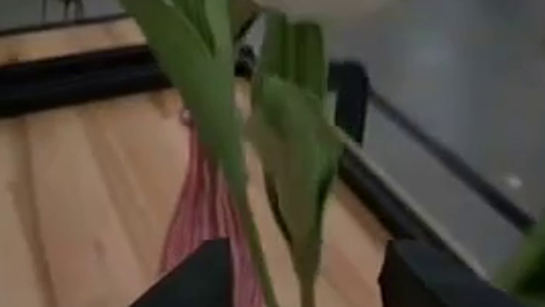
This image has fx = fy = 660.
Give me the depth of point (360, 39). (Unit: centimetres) ~272.0 cm
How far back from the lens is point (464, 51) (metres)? ~2.663 m
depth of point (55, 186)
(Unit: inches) ~20.1 in
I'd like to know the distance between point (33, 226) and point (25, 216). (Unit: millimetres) ~14 mm
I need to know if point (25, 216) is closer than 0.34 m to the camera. No
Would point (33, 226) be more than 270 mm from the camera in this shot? Yes
